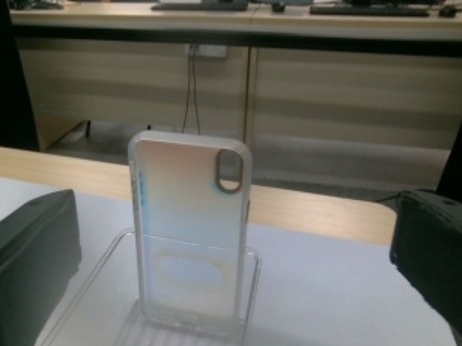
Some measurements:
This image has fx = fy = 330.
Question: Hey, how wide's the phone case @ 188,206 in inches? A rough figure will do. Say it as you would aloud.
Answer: three inches

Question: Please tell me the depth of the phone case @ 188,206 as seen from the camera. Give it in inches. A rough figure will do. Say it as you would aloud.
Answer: eight inches

